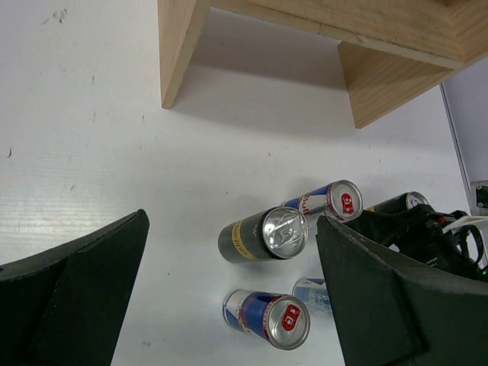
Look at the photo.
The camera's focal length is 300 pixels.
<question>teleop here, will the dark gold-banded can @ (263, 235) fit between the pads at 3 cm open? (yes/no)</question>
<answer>No.</answer>
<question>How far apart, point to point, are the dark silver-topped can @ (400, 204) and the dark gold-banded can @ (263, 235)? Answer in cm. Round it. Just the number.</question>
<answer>23</answer>
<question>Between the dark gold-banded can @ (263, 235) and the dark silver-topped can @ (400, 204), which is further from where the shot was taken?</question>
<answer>dark silver-topped can</answer>
